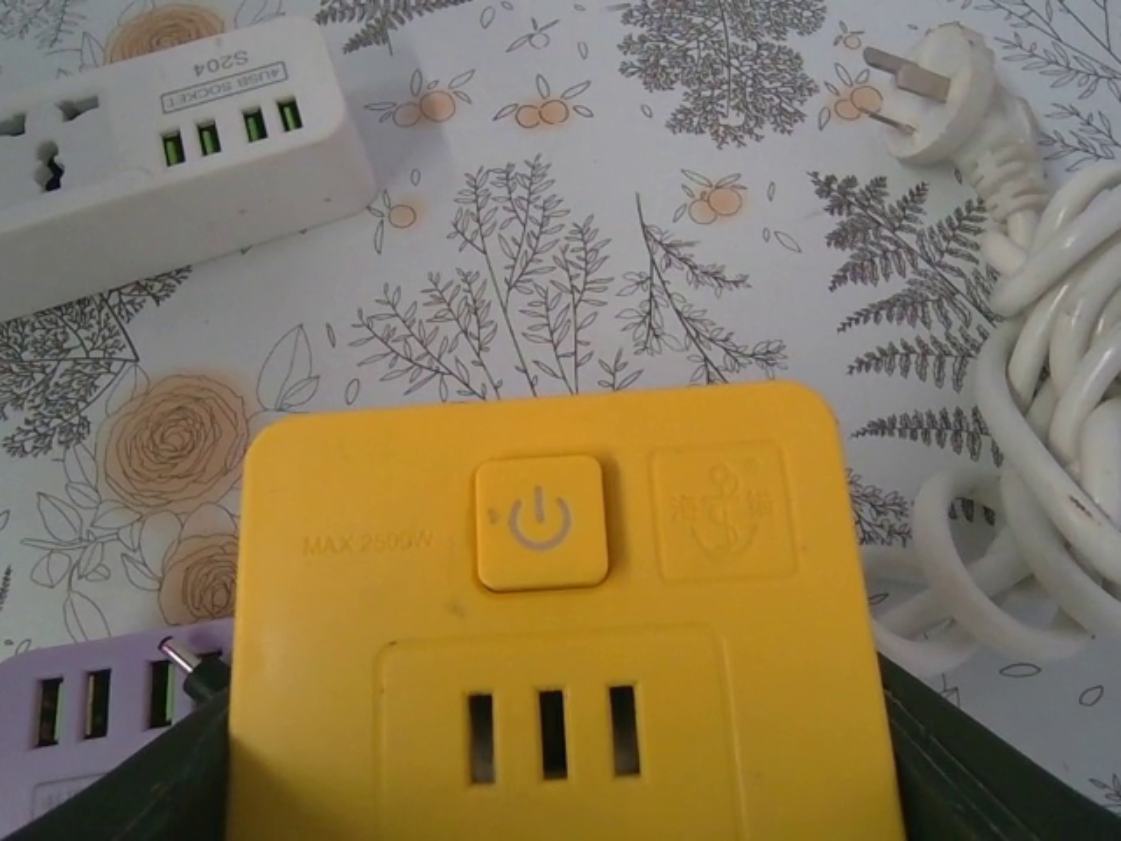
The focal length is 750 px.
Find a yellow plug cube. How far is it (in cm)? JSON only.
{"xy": [554, 656], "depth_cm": 6.6}
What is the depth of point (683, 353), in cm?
20.0
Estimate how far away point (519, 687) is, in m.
0.065
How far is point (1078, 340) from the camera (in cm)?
15.7
